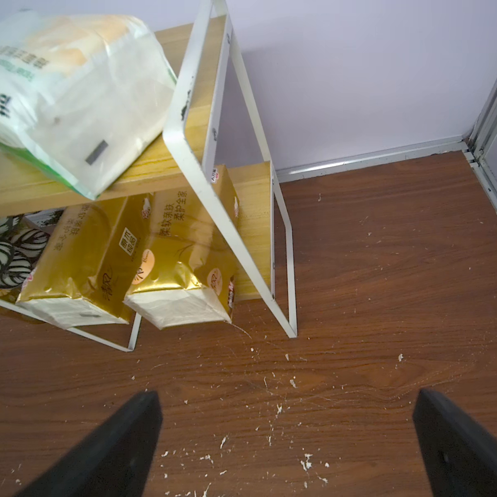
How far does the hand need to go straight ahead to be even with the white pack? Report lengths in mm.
85 millimeters.
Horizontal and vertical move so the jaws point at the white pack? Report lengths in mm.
Left by 102 millimeters, up by 93 millimeters.
